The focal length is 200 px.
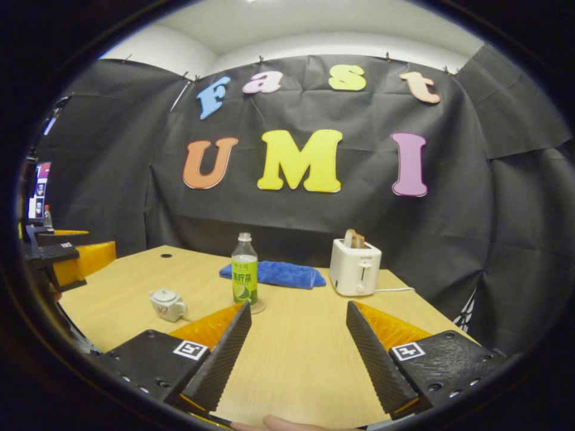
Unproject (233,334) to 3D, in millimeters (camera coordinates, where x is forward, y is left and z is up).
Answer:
(100, 37, -88)

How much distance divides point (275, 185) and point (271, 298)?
0.516 metres

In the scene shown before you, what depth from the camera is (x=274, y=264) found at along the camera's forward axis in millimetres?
719

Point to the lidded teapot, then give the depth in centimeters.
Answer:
(168,304), 29.0 centimeters

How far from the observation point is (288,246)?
0.789m

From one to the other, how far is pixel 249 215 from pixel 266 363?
679 millimetres

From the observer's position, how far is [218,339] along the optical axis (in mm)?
86

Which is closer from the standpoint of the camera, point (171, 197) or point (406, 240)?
point (406, 240)

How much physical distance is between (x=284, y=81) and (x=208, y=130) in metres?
0.538

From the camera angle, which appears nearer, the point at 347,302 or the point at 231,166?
the point at 347,302

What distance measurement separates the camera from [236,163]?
0.877m

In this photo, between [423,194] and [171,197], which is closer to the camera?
[423,194]

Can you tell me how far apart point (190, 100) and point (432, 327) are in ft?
5.863

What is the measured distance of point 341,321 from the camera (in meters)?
0.376

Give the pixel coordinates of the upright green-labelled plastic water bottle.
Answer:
(245,270)

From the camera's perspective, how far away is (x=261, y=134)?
853 millimetres

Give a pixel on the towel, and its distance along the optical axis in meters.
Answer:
[272,274], 0.625 meters

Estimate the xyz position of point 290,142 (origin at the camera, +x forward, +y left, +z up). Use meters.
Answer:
(0.799, -0.010, 0.366)

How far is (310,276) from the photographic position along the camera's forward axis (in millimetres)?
627

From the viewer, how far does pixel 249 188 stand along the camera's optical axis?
33.29 inches
